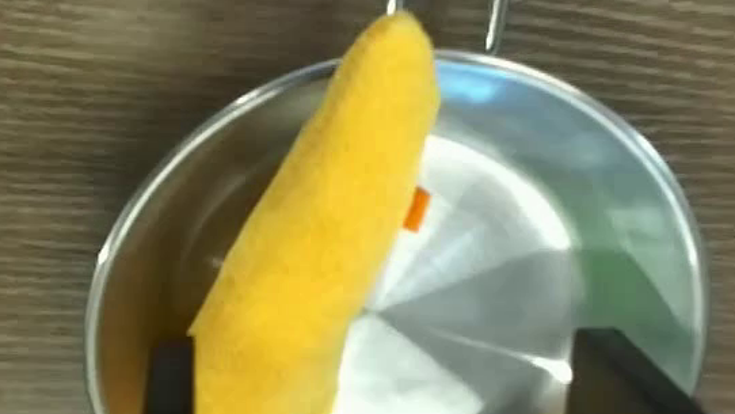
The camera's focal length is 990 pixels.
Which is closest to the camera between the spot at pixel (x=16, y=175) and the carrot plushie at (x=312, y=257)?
carrot plushie at (x=312, y=257)
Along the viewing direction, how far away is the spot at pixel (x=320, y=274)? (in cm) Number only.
17.9
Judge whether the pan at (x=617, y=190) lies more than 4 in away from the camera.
Yes.
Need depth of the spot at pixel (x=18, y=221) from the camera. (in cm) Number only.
22.0
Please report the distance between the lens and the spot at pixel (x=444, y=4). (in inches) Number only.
8.4
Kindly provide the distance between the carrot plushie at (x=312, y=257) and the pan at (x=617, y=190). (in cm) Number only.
7.2
